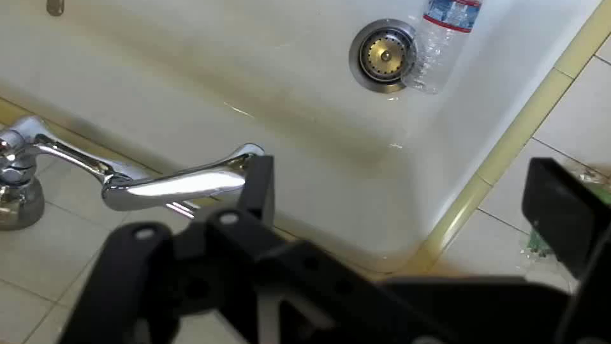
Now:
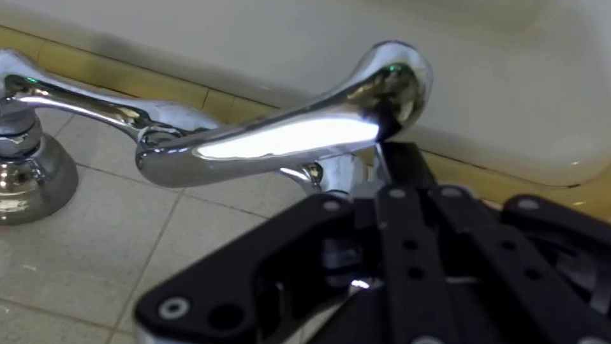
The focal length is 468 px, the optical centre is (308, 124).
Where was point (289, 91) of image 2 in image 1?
hidden
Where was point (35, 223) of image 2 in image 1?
[10, 231]
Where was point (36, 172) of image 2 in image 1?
[22, 197]
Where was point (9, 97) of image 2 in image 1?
[34, 144]
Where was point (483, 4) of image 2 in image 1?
[349, 142]
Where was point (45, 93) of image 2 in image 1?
[55, 146]
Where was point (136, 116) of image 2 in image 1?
[106, 168]
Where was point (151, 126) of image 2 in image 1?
[114, 174]
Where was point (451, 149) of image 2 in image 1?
[309, 235]
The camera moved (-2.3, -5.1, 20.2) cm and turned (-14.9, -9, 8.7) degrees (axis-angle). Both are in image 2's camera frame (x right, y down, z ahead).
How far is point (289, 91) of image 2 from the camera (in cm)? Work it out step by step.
In image 1: hidden, so can't triangulate
Depth by eye: about 43.9 cm
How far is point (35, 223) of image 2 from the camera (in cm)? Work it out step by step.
In image 1: (10, 231)
Lens distortion: small
With the camera's turn undone = (10, 231) rotated by (14.9, 9, -8.7) degrees = (121, 138)
Parallax in x = 121 - 35 = 86 px
Pixels from centre = 121 - 308 = -187 px
Depth = (focal length * move right - pixels from centre * move ahead) / parallax = (468 * (-2.3) - (-187) * 20.2) / 86 = (-1076.4 - (-3777.4)) / 86 = 2701 / 86 = 31.4 cm
